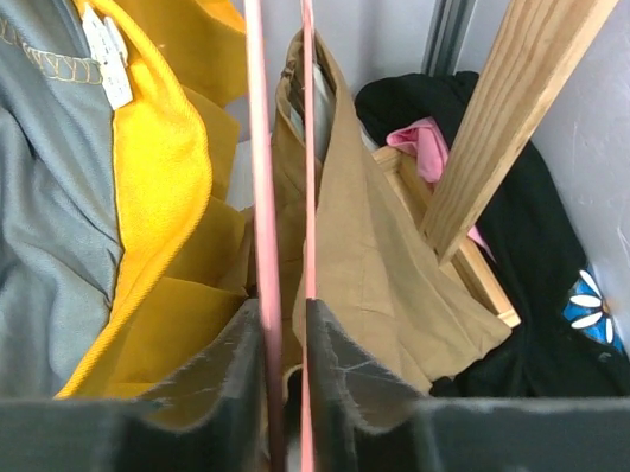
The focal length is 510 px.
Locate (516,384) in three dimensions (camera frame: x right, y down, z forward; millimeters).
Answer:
(192, 143, 494)

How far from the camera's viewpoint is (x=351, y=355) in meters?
0.099

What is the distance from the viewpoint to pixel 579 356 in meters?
0.497

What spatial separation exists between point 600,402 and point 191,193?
0.341ft

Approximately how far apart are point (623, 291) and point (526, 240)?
0.094 meters

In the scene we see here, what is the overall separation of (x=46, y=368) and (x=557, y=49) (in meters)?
0.267

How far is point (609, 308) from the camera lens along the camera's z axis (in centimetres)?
49.8

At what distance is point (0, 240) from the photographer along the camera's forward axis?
0.463ft

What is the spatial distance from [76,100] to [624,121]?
402 millimetres

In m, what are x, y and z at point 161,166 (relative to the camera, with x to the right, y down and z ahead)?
(-0.040, -0.018, 0.131)

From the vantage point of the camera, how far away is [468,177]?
419 millimetres

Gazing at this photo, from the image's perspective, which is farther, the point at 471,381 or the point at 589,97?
the point at 471,381

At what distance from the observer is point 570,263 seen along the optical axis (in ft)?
1.643

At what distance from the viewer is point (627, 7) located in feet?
1.192

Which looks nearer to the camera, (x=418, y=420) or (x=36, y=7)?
(x=418, y=420)

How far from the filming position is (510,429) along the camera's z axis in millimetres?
33

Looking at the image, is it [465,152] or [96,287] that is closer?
[96,287]

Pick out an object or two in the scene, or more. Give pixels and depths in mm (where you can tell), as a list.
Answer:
- thin pink hanger [258, 142]
- slanted wooden post [523, 94]: 305 mm
- tan skirt [370, 261]
- black flowered cloth [548, 307]: 508 mm
